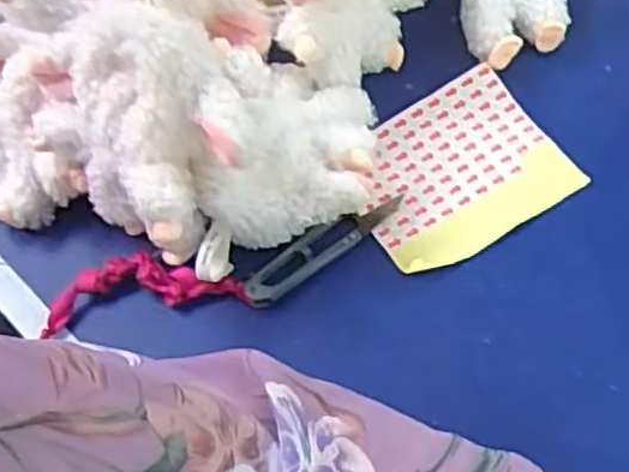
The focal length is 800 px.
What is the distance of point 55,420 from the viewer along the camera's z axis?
25.2 cm

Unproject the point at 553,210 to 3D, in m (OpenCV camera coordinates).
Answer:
(0.136, -0.014, 0.448)

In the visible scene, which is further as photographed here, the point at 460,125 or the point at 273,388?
the point at 460,125

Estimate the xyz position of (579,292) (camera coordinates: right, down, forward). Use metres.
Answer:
(0.145, 0.031, 0.428)

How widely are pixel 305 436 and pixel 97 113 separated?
198 mm

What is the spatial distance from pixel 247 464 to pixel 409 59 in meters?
0.303

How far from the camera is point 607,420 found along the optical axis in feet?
1.293

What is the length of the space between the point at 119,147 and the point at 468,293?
0.637ft

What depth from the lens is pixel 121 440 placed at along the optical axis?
0.862 feet

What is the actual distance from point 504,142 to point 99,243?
0.242 metres

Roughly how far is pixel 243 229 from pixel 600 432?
0.214m

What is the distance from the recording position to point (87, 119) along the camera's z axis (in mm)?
417

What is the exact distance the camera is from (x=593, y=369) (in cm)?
40.7

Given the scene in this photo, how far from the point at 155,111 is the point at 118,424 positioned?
0.566ft

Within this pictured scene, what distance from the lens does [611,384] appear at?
40.2 centimetres

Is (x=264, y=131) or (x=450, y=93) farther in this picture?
(x=450, y=93)

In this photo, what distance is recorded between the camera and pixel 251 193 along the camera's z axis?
417mm

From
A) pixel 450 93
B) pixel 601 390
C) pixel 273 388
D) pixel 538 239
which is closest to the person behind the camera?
pixel 273 388

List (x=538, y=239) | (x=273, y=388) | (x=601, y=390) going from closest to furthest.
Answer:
(x=273, y=388)
(x=601, y=390)
(x=538, y=239)

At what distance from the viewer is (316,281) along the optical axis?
17.35 inches

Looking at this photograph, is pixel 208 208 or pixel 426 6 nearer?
pixel 208 208

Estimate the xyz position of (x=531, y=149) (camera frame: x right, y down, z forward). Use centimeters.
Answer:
(12.8, -5.1, 47.3)

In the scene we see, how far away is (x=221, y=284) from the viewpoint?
436 mm
